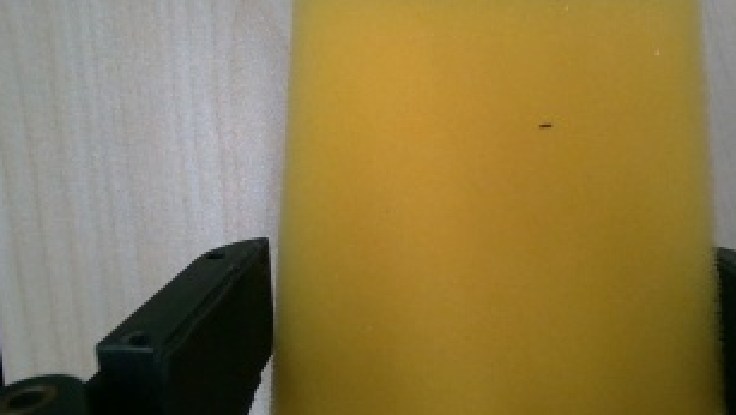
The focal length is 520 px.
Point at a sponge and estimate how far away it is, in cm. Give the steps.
Position in the image: (497, 253)
Opposite edges: (281, 245), (713, 245)
Size in the image = 713 - 281 = 432 px
Physical size ≈ 6.2 cm
Distance from the camera = focal length · physical size / size in the image = 520 · 6.2 / 432 = 7.5 cm
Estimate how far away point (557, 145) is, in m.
0.07
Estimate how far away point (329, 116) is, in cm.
7.7
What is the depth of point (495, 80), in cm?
8.6
